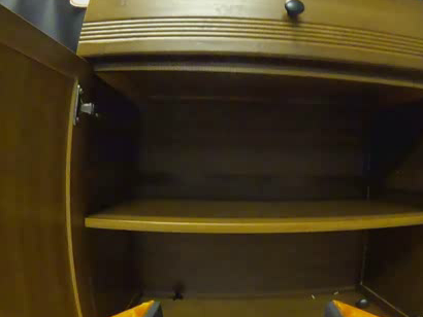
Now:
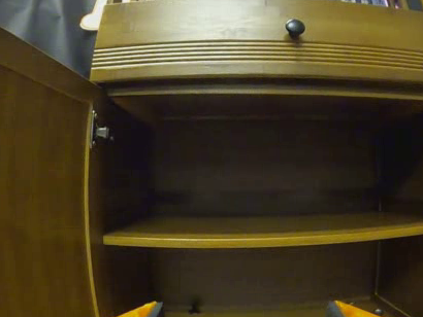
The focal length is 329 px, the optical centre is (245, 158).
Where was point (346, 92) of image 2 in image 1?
[342, 75]
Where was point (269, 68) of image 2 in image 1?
[265, 47]
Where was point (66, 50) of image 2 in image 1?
[54, 26]
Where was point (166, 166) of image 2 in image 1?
[152, 147]
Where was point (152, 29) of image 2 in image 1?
[144, 3]
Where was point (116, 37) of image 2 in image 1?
[106, 11]
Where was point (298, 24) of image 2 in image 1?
[297, 3]
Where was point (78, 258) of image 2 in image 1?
[58, 241]
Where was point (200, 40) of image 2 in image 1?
[194, 16]
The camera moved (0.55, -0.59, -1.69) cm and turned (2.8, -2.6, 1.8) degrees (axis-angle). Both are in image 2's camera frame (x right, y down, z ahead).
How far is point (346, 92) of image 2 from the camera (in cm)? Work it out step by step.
Match in image 1: (342, 75)
Lens distortion: too large to triangulate
Depth by eye ~ 40.8 cm
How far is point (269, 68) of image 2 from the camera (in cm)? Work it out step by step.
Match in image 1: (265, 47)
Lens distortion: too large to triangulate
Depth by eye ~ 39.0 cm
